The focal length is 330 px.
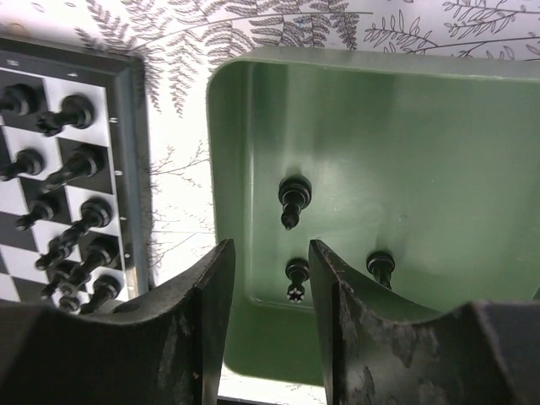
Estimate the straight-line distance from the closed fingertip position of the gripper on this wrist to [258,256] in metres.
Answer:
0.081

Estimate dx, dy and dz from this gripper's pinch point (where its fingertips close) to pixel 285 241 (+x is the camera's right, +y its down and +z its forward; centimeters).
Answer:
(1.0, 0.4, 7.0)

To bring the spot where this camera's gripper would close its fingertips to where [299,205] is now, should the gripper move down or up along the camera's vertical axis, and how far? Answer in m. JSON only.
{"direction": "up", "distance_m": 0.020}

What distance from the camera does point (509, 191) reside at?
18.0 centimetres

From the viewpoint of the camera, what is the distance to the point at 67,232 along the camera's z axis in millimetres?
183

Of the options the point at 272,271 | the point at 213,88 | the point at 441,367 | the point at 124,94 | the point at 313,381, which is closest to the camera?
the point at 441,367

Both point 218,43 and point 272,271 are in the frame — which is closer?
point 218,43

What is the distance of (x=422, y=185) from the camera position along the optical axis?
0.609 ft

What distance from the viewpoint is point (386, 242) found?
209mm

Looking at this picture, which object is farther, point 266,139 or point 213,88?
point 266,139

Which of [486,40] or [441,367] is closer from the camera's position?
[441,367]

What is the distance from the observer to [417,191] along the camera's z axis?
188 mm

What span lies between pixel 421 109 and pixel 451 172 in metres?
0.041

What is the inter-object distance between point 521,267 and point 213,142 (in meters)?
0.203

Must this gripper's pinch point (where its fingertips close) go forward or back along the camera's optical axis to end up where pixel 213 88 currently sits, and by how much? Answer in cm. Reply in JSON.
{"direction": "back", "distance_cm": 3.1}

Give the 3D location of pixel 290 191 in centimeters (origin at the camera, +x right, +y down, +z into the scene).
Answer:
(1.0, -0.9, 19.1)

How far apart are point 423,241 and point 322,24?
0.138 m

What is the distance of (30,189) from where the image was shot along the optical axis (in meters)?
0.206

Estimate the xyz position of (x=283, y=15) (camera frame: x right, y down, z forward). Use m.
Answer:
(0.005, -0.089, 0.154)

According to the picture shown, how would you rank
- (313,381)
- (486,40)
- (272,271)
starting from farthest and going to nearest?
(272,271)
(313,381)
(486,40)

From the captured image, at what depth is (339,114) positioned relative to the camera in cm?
17.2

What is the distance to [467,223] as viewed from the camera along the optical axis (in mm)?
194

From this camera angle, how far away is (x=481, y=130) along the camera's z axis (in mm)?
166

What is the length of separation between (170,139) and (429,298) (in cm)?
19.9

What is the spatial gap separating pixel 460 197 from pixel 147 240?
205mm

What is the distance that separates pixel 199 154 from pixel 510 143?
0.168 m

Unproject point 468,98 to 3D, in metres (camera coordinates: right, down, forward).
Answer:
(0.095, -0.053, 0.160)
